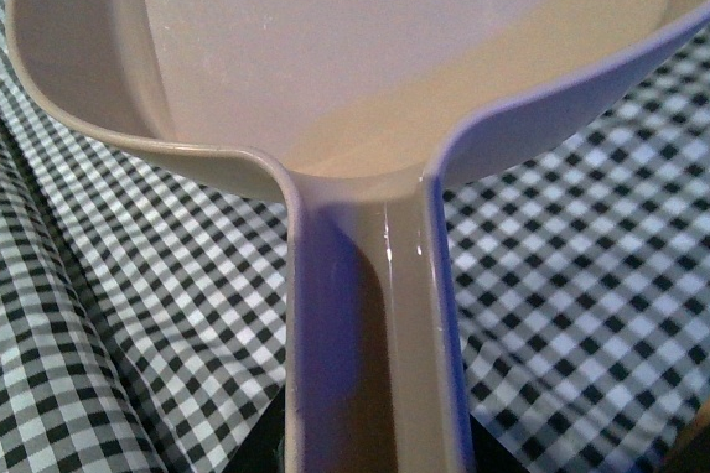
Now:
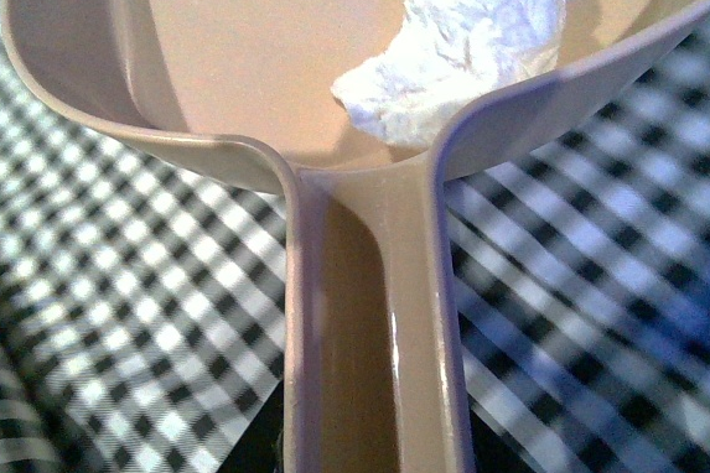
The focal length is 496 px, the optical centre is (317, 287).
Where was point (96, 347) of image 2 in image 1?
[147, 319]
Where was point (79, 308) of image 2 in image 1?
[138, 297]
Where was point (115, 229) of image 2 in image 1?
[167, 251]
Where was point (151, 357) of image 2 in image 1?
[183, 327]
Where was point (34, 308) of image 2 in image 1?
[106, 295]
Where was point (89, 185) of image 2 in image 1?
[152, 222]
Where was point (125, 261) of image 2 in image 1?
[172, 271]
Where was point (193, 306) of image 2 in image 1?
[213, 299]
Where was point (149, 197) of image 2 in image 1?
[191, 233]
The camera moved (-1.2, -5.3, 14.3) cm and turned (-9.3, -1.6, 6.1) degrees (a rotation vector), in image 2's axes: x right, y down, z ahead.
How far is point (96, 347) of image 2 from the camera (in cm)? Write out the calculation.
In image 1: (147, 319)
Lens distortion: small
With the camera's turn undone = (147, 319) rotated by (9.3, 1.6, -6.1) degrees = (162, 256)
Disparity in y = 256 - 347 = -91 px
Pixels from centre = 256 - 287 = -31 px
Depth = (focal length · move down - pixels from centre · move ahead) / disparity = (496 · (-5.3) - (-31) · 14.3) / (-91) = (-2628.8 - (-443.3)) / (-91) = -2185.5 / (-91) = 24.0 cm
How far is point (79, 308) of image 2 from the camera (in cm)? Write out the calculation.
In image 1: (138, 297)
Lens distortion: small
With the camera's turn undone = (138, 297) rotated by (9.3, 1.6, -6.1) degrees = (150, 235)
Disparity in y = 235 - 308 = -73 px
Pixels from centre = 235 - 287 = -52 px
Depth = (focal length · move down - pixels from centre · move ahead) / disparity = (496 · (-5.3) - (-52) · 14.3) / (-73) = (-2628.8 - (-743.6)) / (-73) = -1885.2 / (-73) = 25.8 cm
